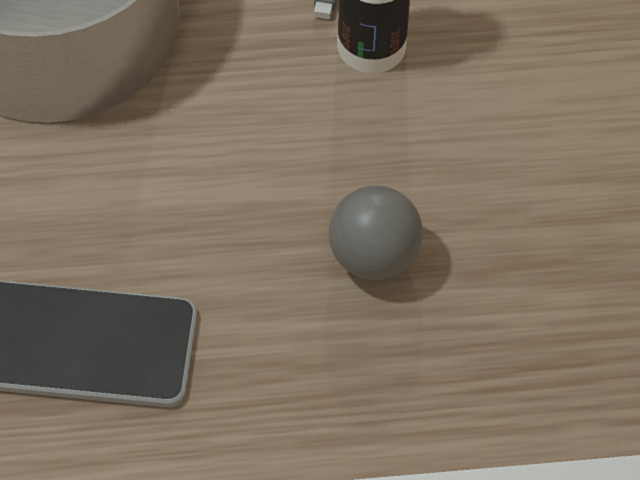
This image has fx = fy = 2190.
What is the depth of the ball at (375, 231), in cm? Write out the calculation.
Physical span: about 5.6 cm
Edge pixels: (375, 185), (375, 279)
Apparent span = 279 - 185 = 94 px
Distance = focal length * physical span / apparent span = 2190 * 5.6 / 94 = 130.5 cm
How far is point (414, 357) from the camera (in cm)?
130.3
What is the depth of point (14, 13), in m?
1.420
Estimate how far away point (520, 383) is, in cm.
129.5
